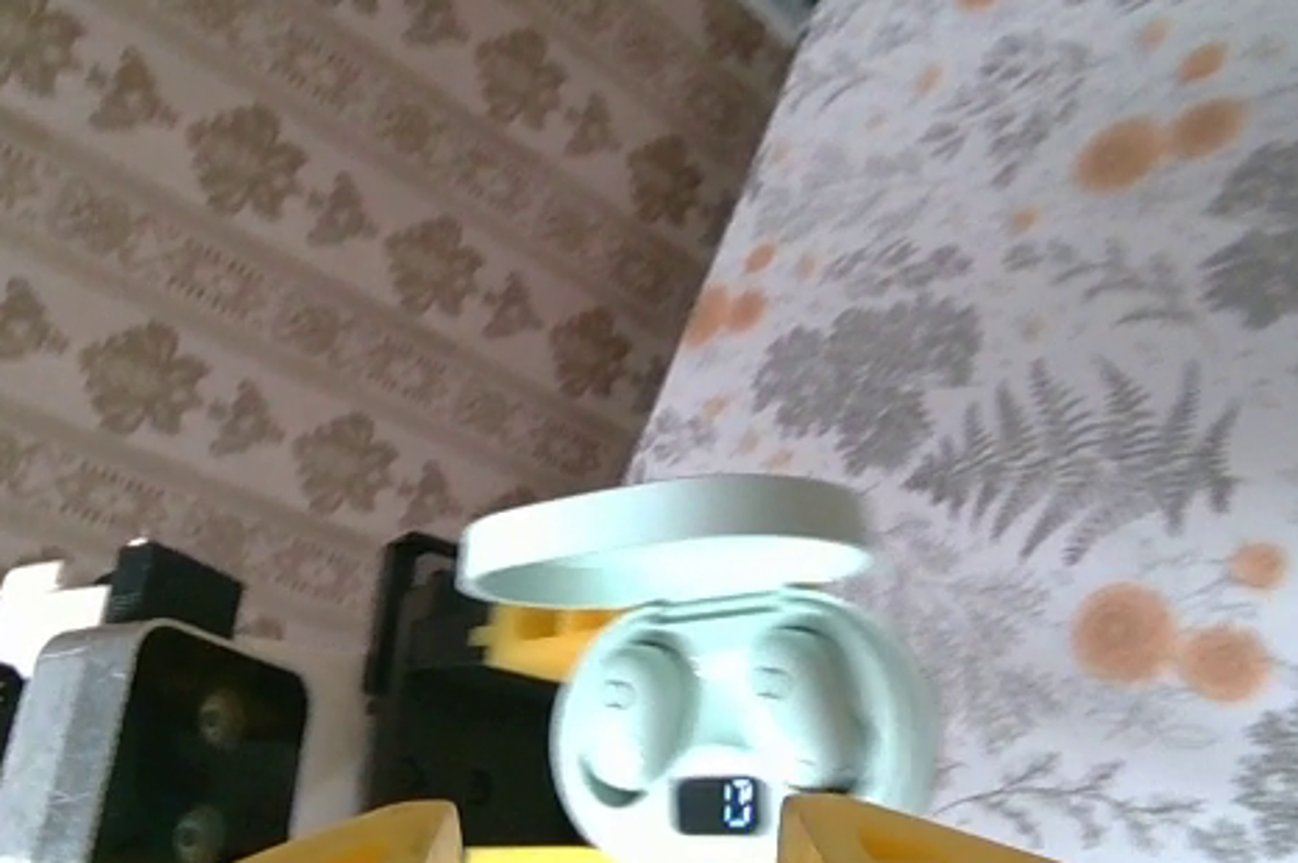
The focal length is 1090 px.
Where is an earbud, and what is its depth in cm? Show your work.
Location: (806, 727)
Opposite edges: (746, 725), (851, 695)
Span in the image = sqrt((851 - 746)^2 + (725 - 695)^2) = 109 px
Actual span ≈ 1.5 cm
Distance from the camera = focal length * actual span / span in the image = 1090 * 1.5 / 109 = 15.0 cm
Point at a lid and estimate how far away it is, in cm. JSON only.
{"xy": [694, 538], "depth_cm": 13.0}
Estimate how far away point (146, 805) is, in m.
0.154
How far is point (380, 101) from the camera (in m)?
0.684
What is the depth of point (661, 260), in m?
0.818
